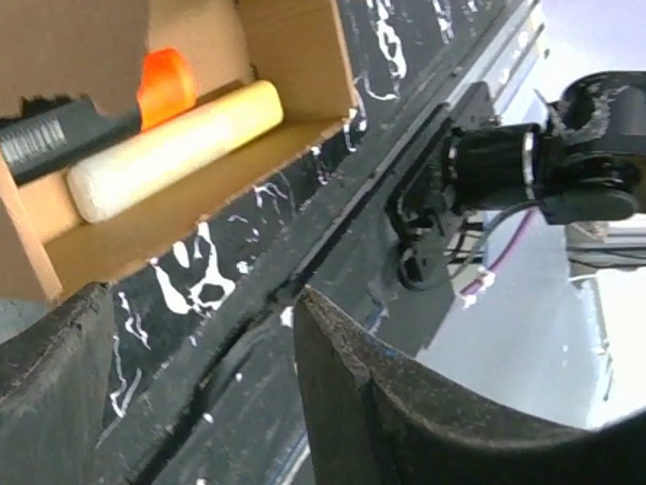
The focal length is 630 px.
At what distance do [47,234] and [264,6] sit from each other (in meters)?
0.150

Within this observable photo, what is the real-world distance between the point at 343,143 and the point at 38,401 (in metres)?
0.320

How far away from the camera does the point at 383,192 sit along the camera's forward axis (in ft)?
1.417

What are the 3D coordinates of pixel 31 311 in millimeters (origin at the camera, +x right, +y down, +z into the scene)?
(-102, 25, 209)

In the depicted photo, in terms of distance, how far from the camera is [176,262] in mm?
268

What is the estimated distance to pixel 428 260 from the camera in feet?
1.524

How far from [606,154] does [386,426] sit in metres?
0.381

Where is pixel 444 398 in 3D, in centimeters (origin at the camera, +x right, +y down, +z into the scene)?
(1.5, 2.0, 8.5)

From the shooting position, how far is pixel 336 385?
0.099 m

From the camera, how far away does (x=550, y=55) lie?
28.61 inches

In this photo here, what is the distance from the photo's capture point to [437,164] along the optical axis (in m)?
0.477

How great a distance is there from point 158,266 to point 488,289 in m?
0.381

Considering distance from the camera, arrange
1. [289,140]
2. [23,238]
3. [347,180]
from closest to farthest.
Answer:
[23,238], [289,140], [347,180]

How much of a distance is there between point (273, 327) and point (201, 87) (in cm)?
13.0

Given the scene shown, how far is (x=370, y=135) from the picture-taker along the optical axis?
414 millimetres

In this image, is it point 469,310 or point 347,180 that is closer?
point 347,180

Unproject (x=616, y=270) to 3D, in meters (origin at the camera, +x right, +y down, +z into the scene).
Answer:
(0.335, 0.032, 0.798)

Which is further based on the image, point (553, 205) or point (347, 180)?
point (553, 205)

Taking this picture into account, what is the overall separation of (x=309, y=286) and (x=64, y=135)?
18.8 cm

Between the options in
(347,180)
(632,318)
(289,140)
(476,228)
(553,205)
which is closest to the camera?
(289,140)

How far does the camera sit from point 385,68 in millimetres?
431

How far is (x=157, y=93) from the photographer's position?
23.4cm
